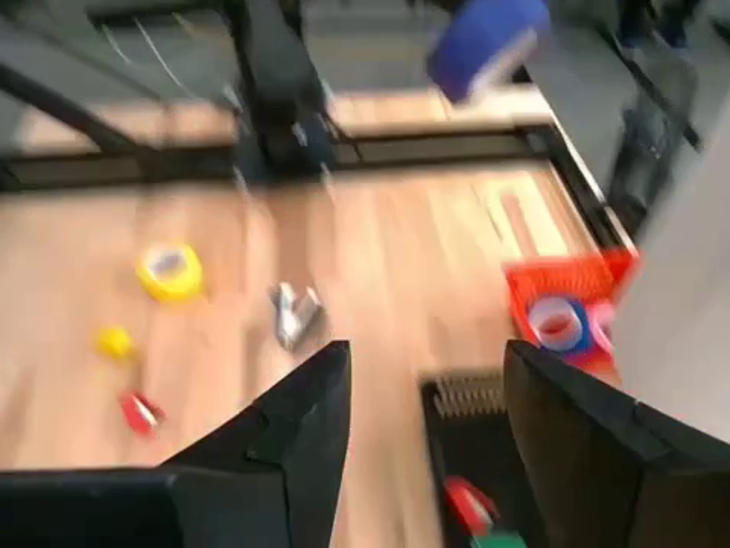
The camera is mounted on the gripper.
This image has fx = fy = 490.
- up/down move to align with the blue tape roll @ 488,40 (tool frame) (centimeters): 7.9 up
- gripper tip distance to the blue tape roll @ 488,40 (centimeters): 20.0
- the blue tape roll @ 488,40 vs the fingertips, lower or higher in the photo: higher
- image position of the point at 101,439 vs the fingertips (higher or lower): lower
